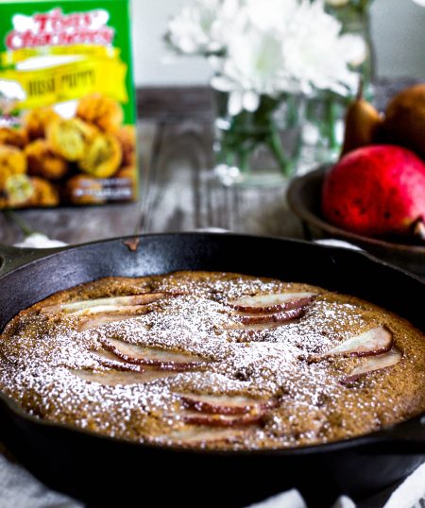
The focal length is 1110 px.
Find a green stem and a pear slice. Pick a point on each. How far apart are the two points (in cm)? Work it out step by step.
Green stem: pixel (278, 150), depth ≈ 109.3 cm
Pear slice: pixel (105, 303), depth ≈ 76.5 cm
Gap in the image plane ≈ 19.3 cm
Depth gap = 109.3 - 76.5 = 32.8 cm
Distance = √(gap in the image plane² + depth gap²) = √(19.3² + 32.8²) = 38.1 cm
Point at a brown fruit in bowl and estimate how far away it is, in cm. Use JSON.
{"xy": [361, 125], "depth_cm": 99.6}
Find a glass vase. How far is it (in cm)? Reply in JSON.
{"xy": [258, 141], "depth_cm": 108.2}
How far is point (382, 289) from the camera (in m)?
0.77
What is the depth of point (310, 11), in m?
1.00
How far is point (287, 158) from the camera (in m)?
1.11
